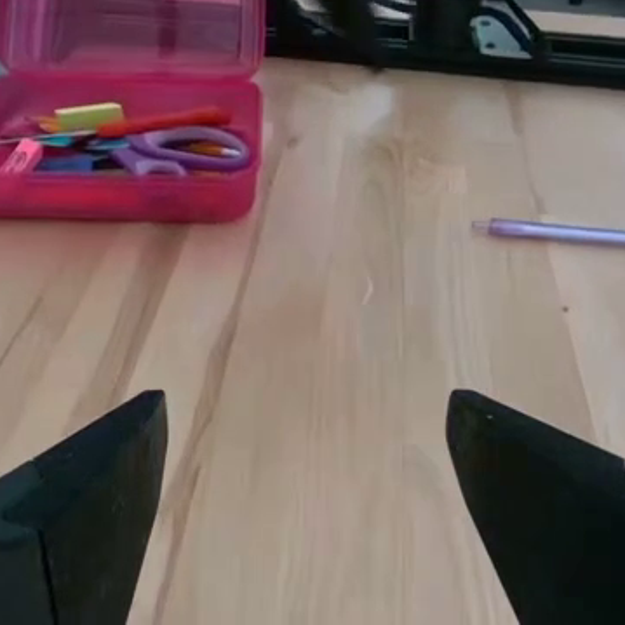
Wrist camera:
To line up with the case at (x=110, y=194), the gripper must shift left.
